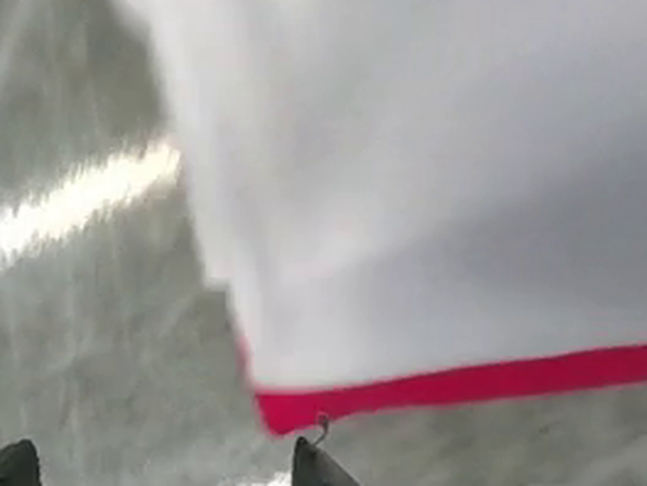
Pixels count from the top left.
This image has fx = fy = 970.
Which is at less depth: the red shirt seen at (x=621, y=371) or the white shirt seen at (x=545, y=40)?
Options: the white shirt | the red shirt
the white shirt
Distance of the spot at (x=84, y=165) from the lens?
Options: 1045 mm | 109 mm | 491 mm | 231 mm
231 mm
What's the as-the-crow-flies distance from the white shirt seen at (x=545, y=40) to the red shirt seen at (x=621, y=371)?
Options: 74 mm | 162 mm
74 mm
